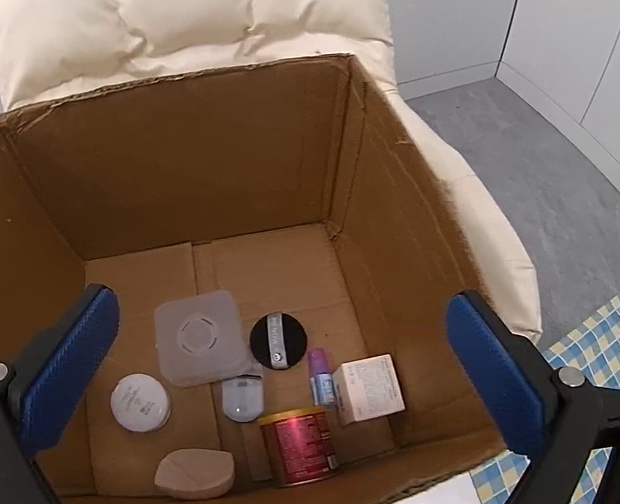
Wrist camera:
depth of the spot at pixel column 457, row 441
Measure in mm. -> Approx. 207 millimeters.
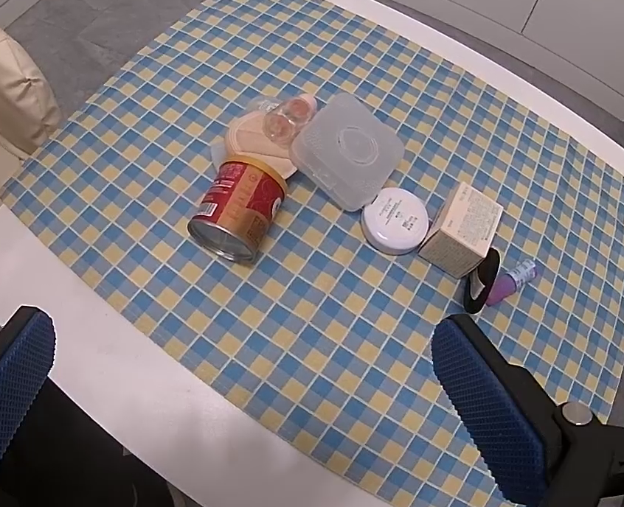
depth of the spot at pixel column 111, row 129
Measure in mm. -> Approx. 385 millimeters.
